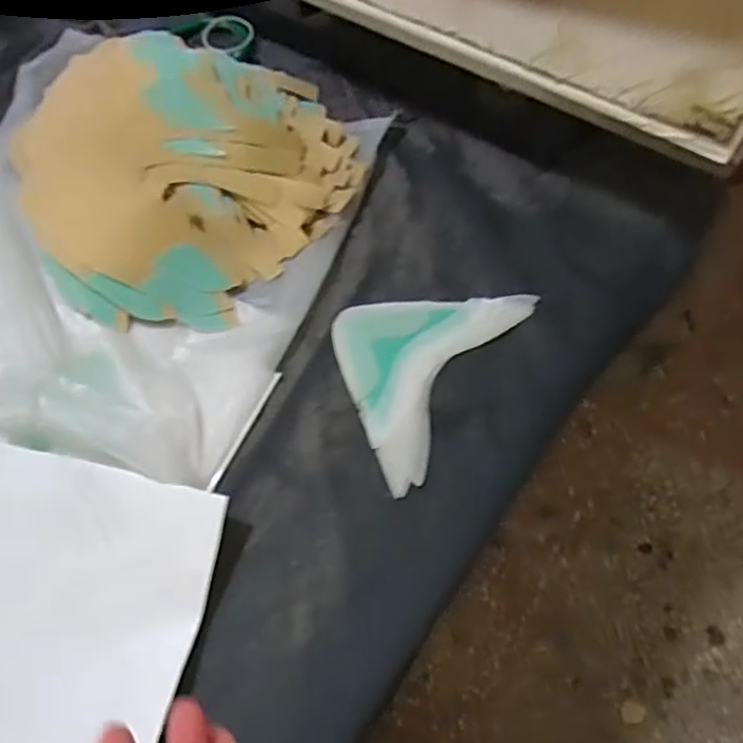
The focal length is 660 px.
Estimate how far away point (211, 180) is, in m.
0.516
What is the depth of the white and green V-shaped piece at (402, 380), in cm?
52.1
